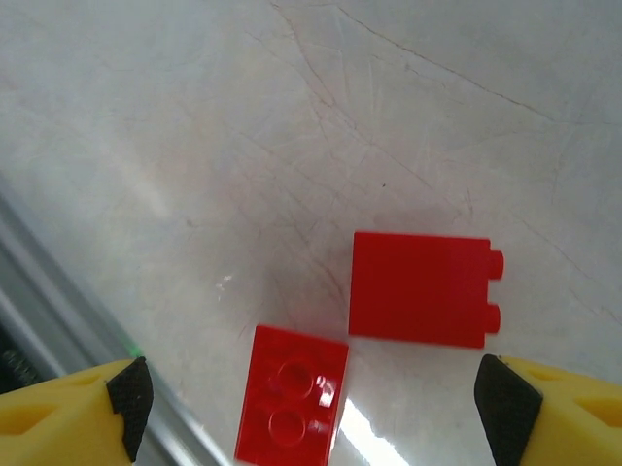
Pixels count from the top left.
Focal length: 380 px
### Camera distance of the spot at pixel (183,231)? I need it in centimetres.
~16.0 cm

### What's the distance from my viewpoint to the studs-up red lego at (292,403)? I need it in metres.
~0.125 m

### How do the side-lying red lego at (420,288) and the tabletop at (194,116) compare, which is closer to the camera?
the side-lying red lego

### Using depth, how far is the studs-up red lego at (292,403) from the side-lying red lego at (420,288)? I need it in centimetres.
~5.7 cm

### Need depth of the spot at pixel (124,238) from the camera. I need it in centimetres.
~16.6 cm

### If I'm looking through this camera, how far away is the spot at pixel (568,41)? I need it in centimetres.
~13.0 cm

